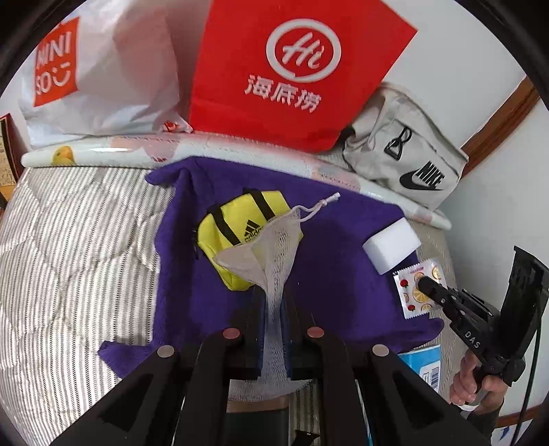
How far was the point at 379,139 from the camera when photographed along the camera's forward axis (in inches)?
11.18

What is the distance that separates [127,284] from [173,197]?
92 millimetres

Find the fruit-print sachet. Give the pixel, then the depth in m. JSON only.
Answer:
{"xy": [416, 288], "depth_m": 0.211}

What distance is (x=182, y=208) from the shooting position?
17.3 cm

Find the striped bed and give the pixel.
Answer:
(69, 233)

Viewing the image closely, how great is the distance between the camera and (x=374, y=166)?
0.31 m

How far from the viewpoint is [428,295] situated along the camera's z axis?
187 millimetres

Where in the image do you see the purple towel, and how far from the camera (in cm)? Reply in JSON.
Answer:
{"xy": [336, 247], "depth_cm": 25.4}

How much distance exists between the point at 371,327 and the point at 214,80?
35.5 centimetres

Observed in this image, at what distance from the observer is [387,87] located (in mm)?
230

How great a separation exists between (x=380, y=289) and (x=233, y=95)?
0.32 metres

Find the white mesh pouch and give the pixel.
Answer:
(271,247)

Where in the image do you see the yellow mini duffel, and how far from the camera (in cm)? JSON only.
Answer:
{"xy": [233, 237], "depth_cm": 18.7}

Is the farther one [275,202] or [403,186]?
[403,186]

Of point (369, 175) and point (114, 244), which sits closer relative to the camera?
point (114, 244)

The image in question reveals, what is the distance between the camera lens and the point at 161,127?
213 mm

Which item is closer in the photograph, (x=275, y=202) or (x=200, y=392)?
(x=200, y=392)

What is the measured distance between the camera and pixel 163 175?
7.17 inches

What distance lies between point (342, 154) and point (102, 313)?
16.82 inches

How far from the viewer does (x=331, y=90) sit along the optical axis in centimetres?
21.1

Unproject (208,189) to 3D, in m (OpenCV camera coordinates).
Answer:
(-0.064, -0.050, 0.206)

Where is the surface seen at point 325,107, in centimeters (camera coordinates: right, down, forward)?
(7.3, -17.5, 23.6)
